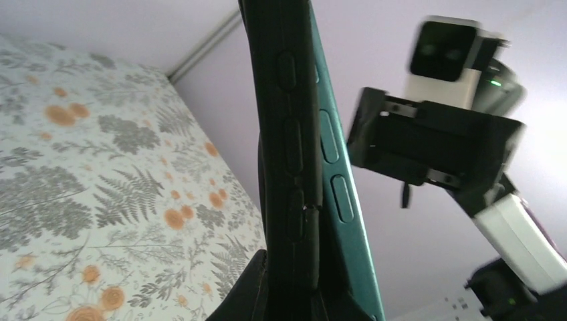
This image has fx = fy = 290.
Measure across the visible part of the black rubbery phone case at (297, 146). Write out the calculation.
Real span ≈ 1.2 cm
Edges: (262, 150), (320, 144)
Span in the image = √((320 − 262)² + (150 − 144)²) = 58 px
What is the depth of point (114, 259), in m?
0.380
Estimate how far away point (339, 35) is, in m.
0.736
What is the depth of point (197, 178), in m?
0.642
